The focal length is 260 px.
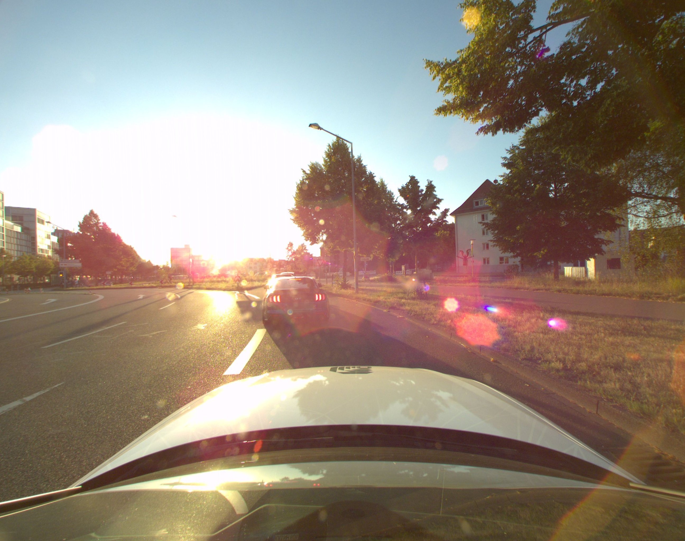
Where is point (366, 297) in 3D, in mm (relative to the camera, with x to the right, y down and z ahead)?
(946, 1395, 12864)

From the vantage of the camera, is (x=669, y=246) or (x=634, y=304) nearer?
(x=634, y=304)

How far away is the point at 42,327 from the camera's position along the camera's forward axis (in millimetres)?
7467

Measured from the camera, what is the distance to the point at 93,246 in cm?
4917

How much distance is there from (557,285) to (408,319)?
1088 centimetres

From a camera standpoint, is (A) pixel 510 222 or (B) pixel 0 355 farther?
(A) pixel 510 222

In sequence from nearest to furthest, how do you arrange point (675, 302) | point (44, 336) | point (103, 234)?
point (44, 336), point (675, 302), point (103, 234)

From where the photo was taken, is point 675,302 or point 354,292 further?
point 354,292

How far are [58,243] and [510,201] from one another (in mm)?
72660

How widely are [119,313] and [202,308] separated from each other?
281 cm

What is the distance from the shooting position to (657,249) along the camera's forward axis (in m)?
14.0

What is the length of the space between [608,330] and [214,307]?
1259 centimetres

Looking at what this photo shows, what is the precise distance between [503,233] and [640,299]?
7.18 metres

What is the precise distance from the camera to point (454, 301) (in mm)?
10649

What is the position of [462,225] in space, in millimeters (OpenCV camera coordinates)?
(22348, -8360, 49759)

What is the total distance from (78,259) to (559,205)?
7305cm

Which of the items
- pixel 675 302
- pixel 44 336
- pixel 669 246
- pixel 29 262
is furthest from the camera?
pixel 29 262

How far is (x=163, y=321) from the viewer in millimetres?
8003

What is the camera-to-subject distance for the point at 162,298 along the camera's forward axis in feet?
53.9

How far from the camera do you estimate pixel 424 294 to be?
477 inches

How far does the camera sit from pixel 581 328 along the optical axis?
5.52 meters

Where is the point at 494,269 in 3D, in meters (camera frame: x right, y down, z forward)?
(26.73, 0.16, 46.71)

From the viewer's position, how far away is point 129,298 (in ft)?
54.0
